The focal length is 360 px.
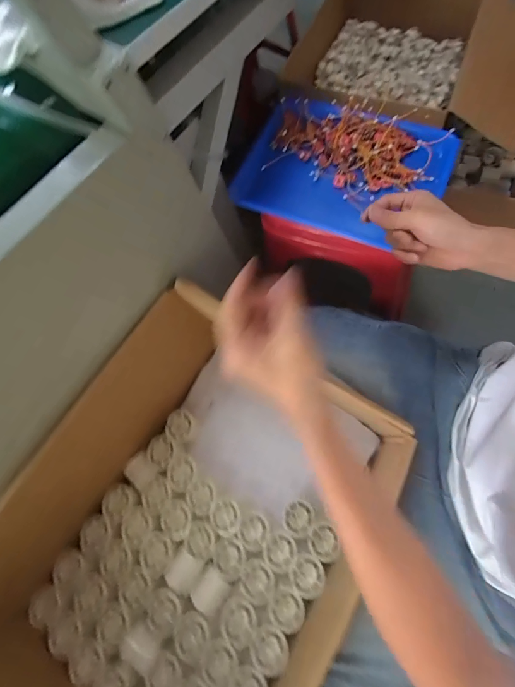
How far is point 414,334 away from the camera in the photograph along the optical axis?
564 mm

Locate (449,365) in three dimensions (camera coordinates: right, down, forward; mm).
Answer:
(298, 30, 528)

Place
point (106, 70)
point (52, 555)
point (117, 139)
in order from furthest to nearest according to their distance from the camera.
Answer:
point (52, 555), point (117, 139), point (106, 70)

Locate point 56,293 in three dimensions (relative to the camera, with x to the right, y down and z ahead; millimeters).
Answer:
(-300, -86, 588)

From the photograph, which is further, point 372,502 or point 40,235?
point 40,235

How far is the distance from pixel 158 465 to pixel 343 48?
120.0 cm

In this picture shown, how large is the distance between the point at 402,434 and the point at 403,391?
0.122 metres

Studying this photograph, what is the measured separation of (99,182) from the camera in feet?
1.730

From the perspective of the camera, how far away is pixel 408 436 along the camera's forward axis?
17.68 inches

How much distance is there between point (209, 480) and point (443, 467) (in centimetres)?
42.4

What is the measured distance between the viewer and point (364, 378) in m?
0.575

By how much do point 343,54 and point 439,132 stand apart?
2.146ft

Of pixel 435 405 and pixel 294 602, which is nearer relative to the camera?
pixel 435 405

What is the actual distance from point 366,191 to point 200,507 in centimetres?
63.4

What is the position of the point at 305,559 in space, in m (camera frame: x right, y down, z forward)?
(0.089, 0.348, 0.669)

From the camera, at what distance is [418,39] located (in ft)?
2.920

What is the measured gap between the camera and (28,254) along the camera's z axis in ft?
1.801

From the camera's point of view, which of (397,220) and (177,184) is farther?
(177,184)

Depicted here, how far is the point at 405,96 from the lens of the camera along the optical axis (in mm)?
862

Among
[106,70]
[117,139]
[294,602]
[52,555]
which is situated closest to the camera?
[106,70]

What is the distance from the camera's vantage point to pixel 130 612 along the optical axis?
719 millimetres

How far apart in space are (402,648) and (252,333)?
0.254 metres

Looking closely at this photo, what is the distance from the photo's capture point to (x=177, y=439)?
779mm
